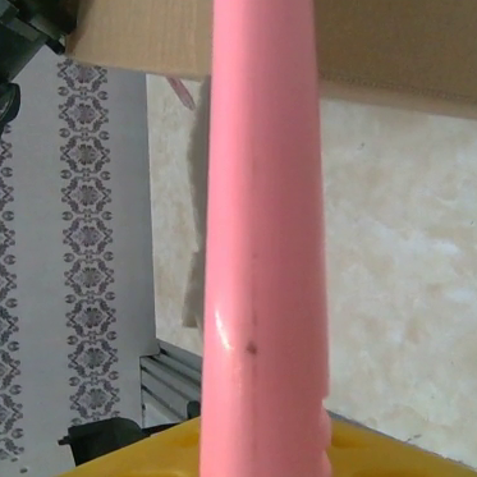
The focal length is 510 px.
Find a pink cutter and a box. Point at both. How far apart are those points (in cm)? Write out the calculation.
Pink cutter: pixel (261, 220), depth ≈ 6.3 cm
Box: pixel (388, 17), depth ≈ 12.2 cm
Offset in the image plane ≈ 6.2 cm
Depth offset = 12.2 − 6.3 = 5.9 cm
Straight-line distance = √(offset in the image plane² + depth offset²) = √(6.2² + 5.9²) = 8.6 cm
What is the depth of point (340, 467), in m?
0.072
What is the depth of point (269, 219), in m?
0.063
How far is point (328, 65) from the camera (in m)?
0.119
